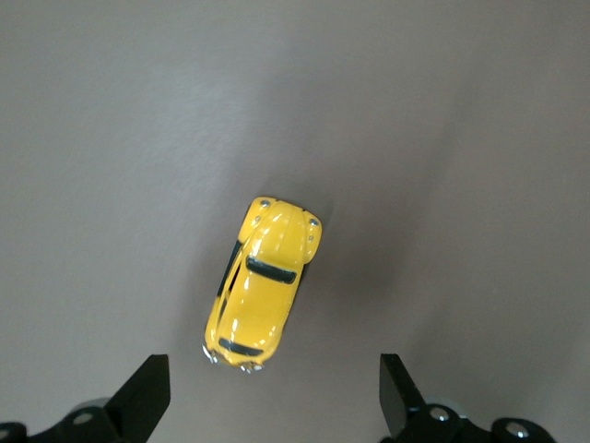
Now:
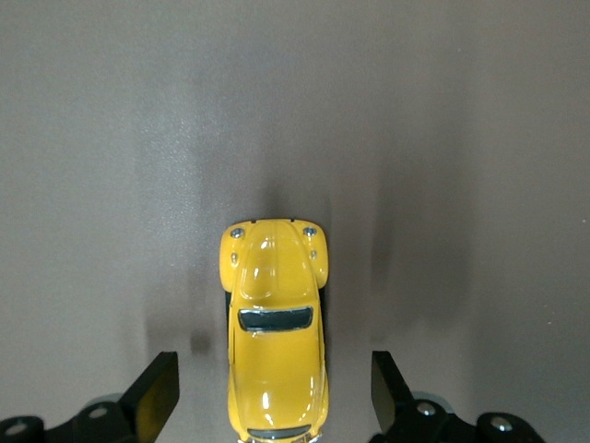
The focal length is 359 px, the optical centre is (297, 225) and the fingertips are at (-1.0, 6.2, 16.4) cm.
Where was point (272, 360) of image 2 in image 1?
[256, 296]
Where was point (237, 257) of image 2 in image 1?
[259, 219]
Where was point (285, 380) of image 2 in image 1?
[257, 313]
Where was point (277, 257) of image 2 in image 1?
[286, 231]
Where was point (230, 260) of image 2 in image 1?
[253, 220]
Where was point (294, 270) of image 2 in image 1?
[294, 244]
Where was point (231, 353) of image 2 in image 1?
[229, 282]
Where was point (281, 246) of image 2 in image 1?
[291, 225]
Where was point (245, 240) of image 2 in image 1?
[268, 211]
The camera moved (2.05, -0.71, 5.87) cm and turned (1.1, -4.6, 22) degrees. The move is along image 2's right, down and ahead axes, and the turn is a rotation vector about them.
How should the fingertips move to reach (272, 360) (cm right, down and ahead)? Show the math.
In image 1: (256, 296)
Lens distortion: small
Corrected for the turn = (256, 296) rotated by (-1.1, 4.6, -22) degrees = (315, 308)
Disparity in y = 308 - 360 = -52 px
Pixels from centre = 308 - 225 = 83 px
Depth = (focal length * move down - pixels from centre * move ahead) / disparity = (359 * (-0.71) - 83 * 5.87) / (-52) = (-254.89 - 487.21) / (-52) = -742.1 / (-52) = 14.3 cm
Right of the camera = (x - centre x) * depth / focal length = (272 - 297) * 14.3 / 359 = -1.0 cm
Down from the camera = (y - centre y) * depth / focal length = (360 - 225) * 14.3 / 359 = 5.4 cm
From the fingertips = (right, down, depth) - fingertips = (-1.0, 5.4, 14.3) - (-1.0, 6.2, 16.4) = (0.0, -0.8, -2.1) cm
Would the fingertips close on that exact spot? yes
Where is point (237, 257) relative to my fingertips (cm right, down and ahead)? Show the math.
In image 1: (259, 219)
Lens distortion: small
Corrected for the turn = (259, 219) rotated by (-1.1, 4.6, -22) degrees = (289, 235)
Disparity in x = 289 - 237 = 52 px
Pixels from centre = 289 - 297 = -8 px
Depth = (focal length * move right - pixels from centre * move ahead) / disparity = (359 * 2.05 - (-8) * 5.87) / 52 = (735.95 - (-46.96)) / 52 = 782.91 / 52 = 15.1 cm
Right of the camera = (x - centre x) * depth / focal length = (237 - 297) * 15.1 / 359 = -2.5 cm
Down from the camera = (y - centre y) * depth / focal length = (257 - 225) * 15.1 / 359 = 1.3 cm
From the fingertips = (right, down, depth) - fingertips = (-2.5, 1.3, 15.1) - (-1.0, 6.2, 16.4) = (-1.5, -4.9, -1.3) cm
Would the fingertips close on that exact spot? no
